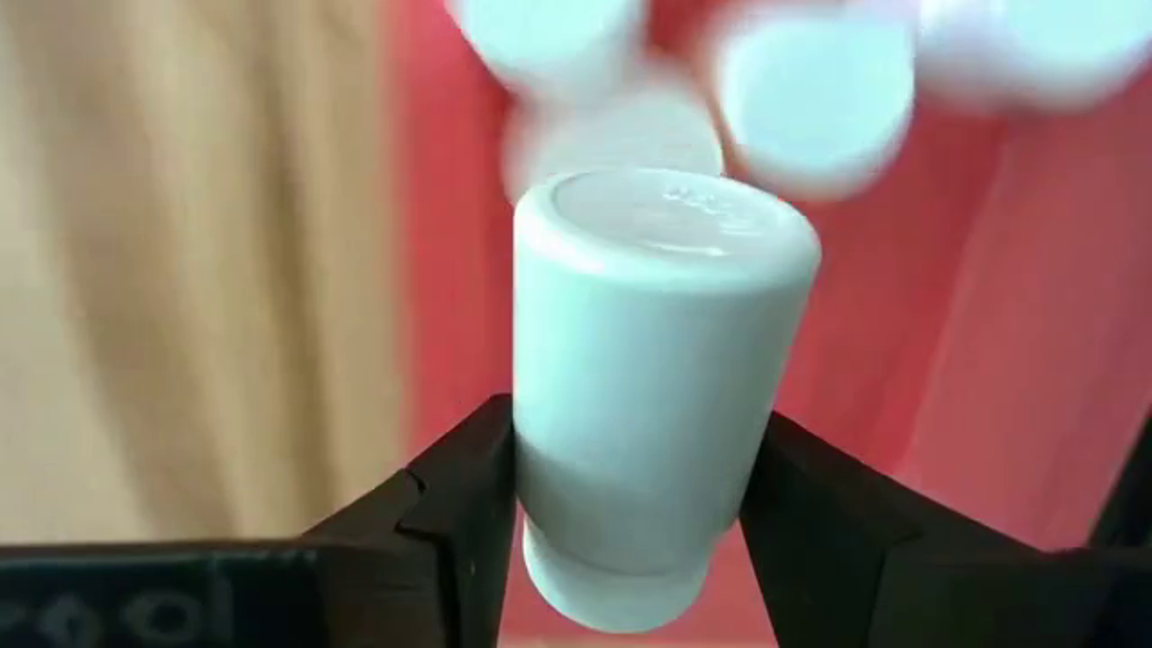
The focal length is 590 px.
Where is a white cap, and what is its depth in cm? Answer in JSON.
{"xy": [814, 65], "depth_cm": 10.6}
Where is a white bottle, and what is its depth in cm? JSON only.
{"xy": [670, 258], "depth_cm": 6.7}
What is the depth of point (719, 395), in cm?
7.4
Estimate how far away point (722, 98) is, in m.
0.110
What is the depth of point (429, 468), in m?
0.077
